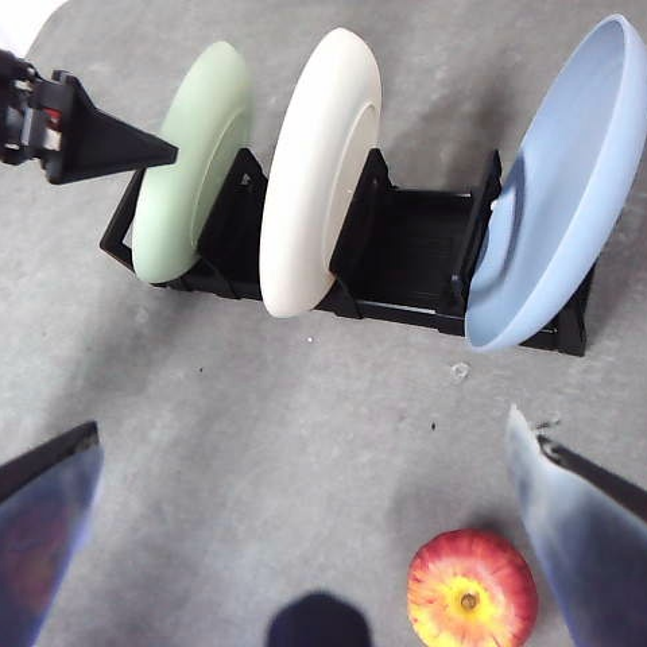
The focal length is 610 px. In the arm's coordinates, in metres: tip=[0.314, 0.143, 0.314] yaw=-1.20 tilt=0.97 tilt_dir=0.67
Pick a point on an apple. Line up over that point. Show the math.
Apple: at (473, 591)
Going straight down, the gripper lands at: (482, 586)
Gap right in the picture ≈ -0.005 m
Gap up in the picture ≈ -0.002 m
Picture right, in the arm's axes = (cos(yaw), sin(yaw)) = (cos(-1.20), sin(-1.20)) = (0.362, -0.932)
Picture up, in the arm's axes = (-sin(yaw), cos(yaw)) = (0.932, 0.362)
Move = gap right × picture right + gap up × picture up = -0.005 × (0.362, -0.932) + (-0.002) × (0.932, 0.362) = (-0.004, 0.004) m
Target = tip + move = (0.314, 0.143) + (-0.004, 0.004) = (0.310, 0.147) m
Length of the move = √((-0.004)² + 0.004²) = 0.006 m
Already lined up (within 0.02 m)? 0.006 < 0.02, so yes
